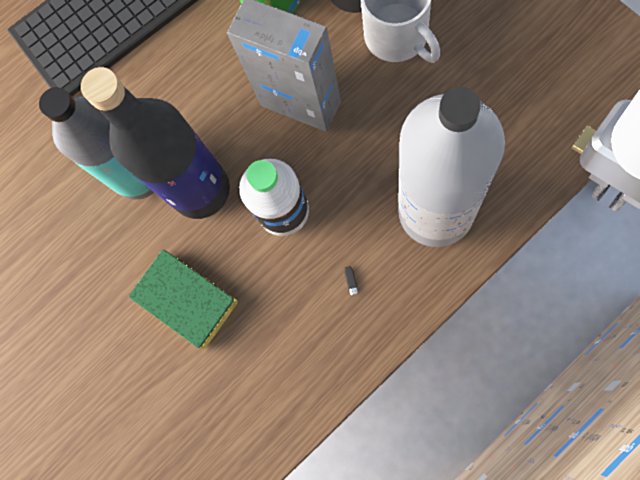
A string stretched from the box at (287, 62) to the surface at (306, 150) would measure 17.2 cm.
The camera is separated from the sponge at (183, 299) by 81.0 cm.
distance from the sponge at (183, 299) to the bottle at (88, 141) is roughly 21.0 cm
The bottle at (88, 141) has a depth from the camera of 70.4 cm.
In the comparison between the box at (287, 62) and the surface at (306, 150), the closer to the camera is the box at (287, 62).
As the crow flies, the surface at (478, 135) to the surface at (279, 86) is 29.5 cm.
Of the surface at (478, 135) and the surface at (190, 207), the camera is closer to the surface at (478, 135).
